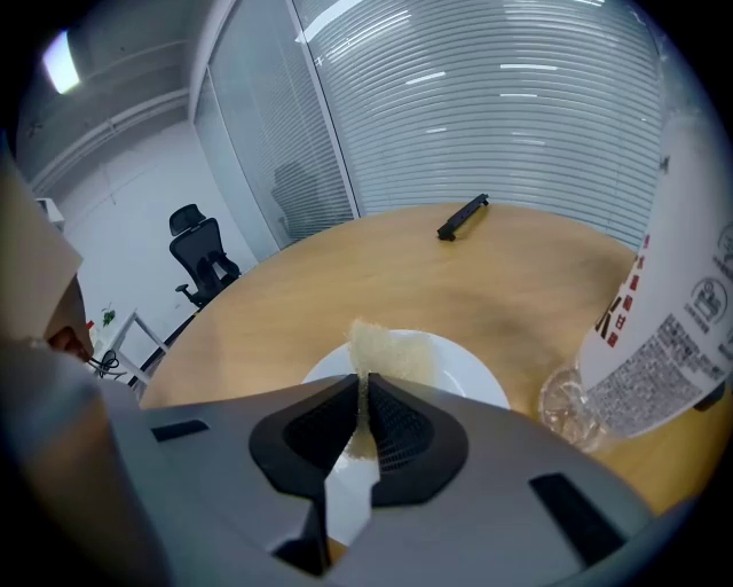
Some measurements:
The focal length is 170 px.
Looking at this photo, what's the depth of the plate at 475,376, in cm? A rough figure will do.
10 cm
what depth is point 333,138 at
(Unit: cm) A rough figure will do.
55 cm
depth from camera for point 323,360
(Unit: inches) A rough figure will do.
6 in
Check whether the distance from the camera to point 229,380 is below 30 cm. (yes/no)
yes
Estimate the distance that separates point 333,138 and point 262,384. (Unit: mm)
818 mm
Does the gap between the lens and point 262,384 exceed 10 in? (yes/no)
no
